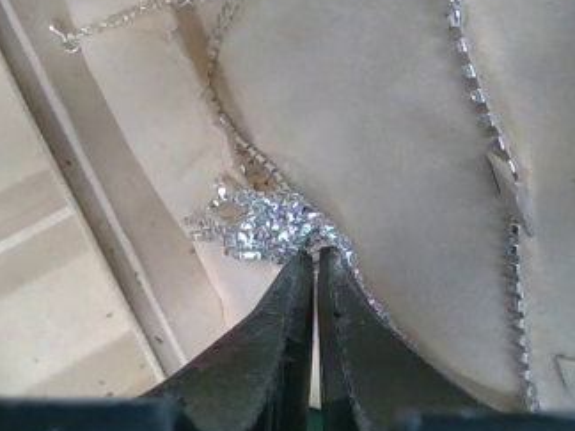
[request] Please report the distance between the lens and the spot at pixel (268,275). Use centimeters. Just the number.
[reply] 17.2
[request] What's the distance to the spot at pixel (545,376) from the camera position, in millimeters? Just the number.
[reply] 117
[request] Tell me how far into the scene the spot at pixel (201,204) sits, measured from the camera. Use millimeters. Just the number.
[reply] 172
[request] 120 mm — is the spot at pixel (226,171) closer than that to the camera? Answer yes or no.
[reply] no
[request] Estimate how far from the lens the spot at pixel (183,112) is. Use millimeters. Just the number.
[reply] 161
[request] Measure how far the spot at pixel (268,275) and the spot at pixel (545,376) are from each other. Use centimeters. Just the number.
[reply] 7.4
